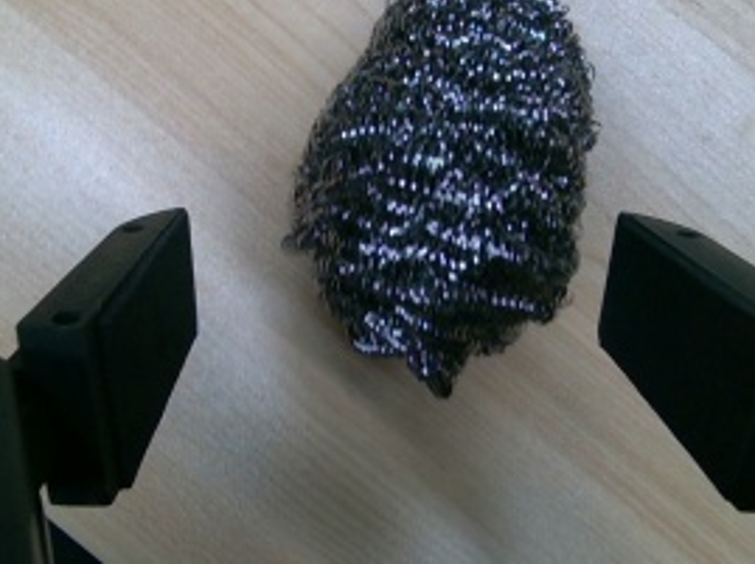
**From this photo, how wide is the steel wool scourer located at (447, 172)? Use cm.**
That'd be about 5 cm.

